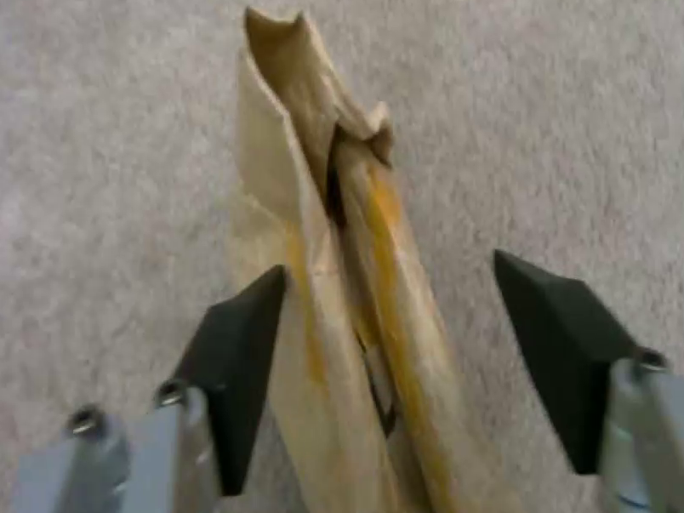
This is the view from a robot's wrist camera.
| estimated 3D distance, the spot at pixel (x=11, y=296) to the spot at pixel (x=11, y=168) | 39 mm |
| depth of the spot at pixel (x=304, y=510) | 150 mm |
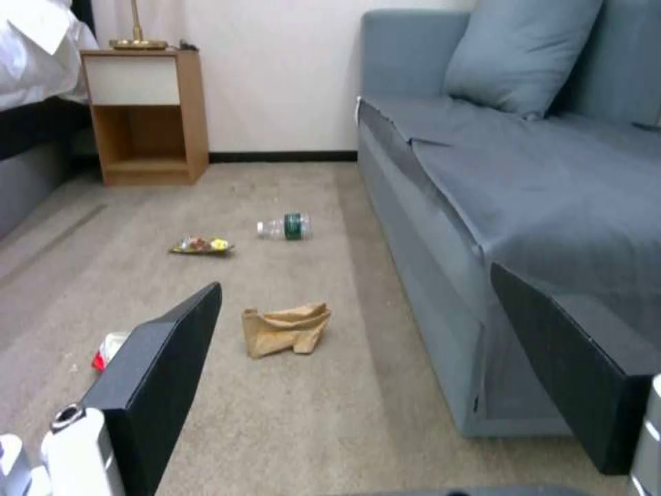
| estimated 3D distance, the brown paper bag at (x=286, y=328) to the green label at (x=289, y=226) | 438 mm |
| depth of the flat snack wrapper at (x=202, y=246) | 1053 mm |
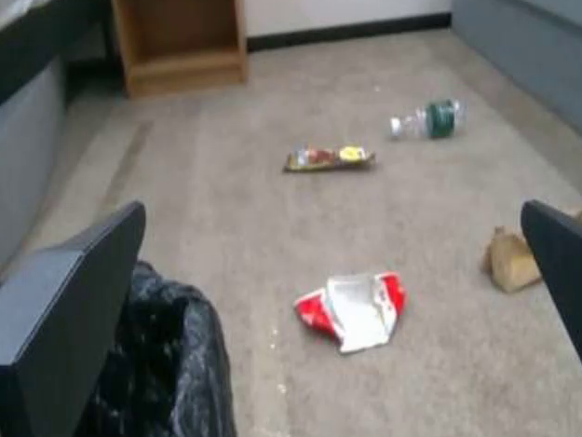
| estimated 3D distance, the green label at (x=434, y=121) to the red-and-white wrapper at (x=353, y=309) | 569 mm |
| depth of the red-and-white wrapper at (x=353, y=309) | 653 mm |
